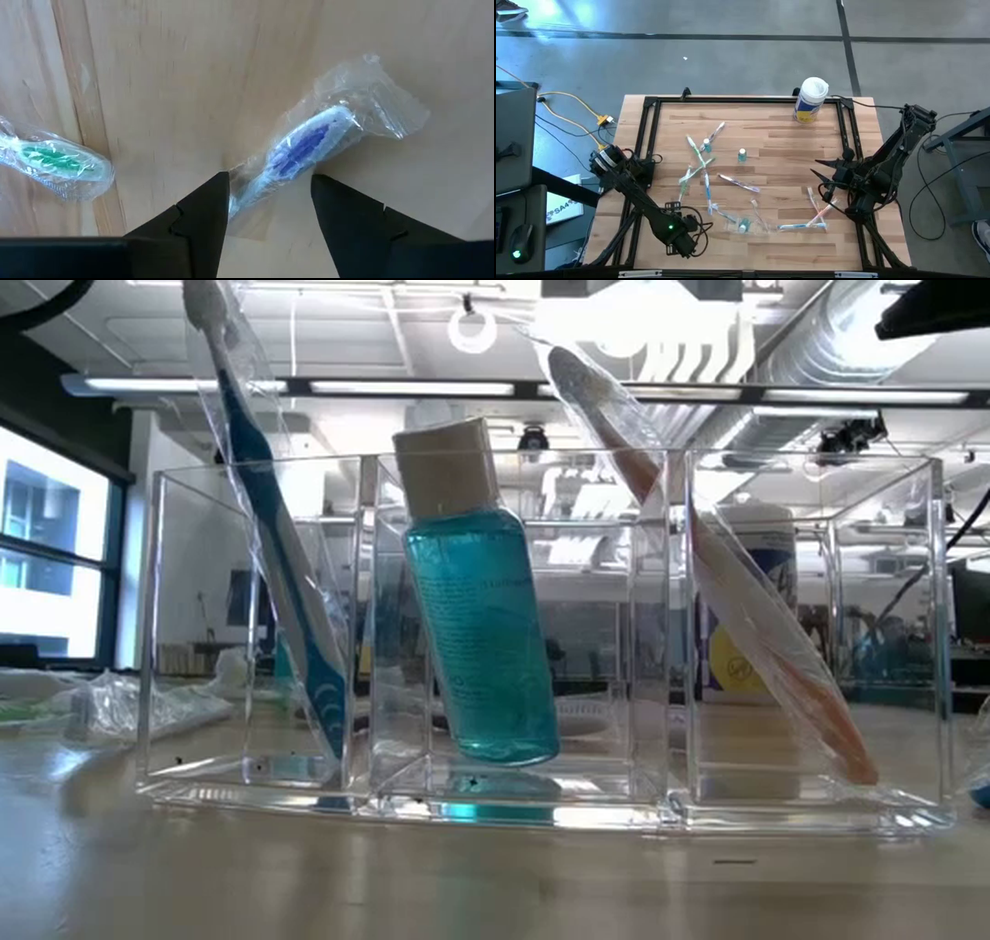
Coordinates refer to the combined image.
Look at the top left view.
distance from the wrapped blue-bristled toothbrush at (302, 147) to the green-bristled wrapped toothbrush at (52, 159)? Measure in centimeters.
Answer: It comes to 10.4 centimeters.
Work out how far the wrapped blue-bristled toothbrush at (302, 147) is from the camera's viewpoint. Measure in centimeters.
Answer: The depth is 9.2 centimeters.
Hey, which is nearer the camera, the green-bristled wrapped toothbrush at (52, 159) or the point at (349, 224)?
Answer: It's the point at (349, 224).
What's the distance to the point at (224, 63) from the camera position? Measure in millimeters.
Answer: The point at (224, 63) sits about 85 millimeters away.
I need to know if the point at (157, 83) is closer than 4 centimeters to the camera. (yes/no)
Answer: No.
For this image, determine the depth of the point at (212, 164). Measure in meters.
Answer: Maybe 0.104 meters.
